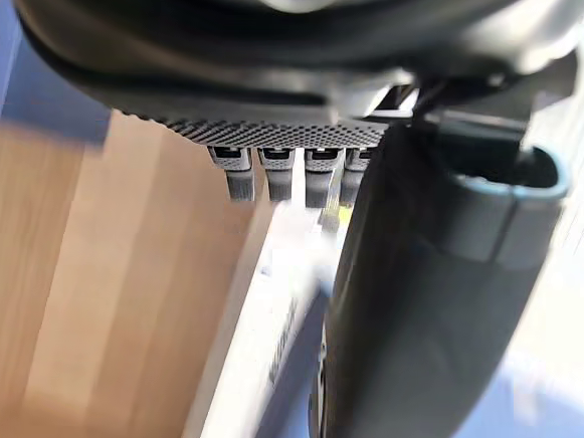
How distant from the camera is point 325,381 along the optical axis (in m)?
0.066

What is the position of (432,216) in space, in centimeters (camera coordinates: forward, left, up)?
(4.2, -2.0, 0.0)

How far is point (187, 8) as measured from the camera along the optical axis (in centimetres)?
4.1

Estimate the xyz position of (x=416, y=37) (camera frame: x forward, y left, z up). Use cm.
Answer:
(4.1, -1.7, 2.5)

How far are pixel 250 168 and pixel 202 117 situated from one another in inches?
4.14

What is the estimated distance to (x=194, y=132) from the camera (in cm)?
8.0

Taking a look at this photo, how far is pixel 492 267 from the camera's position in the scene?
0.134ft

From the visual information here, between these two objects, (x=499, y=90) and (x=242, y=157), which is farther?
(x=242, y=157)

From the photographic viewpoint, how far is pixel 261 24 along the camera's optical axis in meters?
0.042

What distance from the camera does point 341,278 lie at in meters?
0.062

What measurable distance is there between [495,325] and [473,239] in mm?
16

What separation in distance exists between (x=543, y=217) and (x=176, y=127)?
0.246 ft

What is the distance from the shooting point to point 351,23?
4.1 centimetres

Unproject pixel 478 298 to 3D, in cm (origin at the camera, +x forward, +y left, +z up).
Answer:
(4.3, -2.8, -1.2)

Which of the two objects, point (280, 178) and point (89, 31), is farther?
point (280, 178)

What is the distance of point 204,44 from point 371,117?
3.7 cm

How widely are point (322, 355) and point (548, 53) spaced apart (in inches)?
2.76

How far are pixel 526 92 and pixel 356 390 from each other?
0.058m

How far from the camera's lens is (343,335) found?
58 millimetres

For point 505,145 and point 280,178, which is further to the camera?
point 280,178

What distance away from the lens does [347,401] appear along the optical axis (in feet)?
0.191
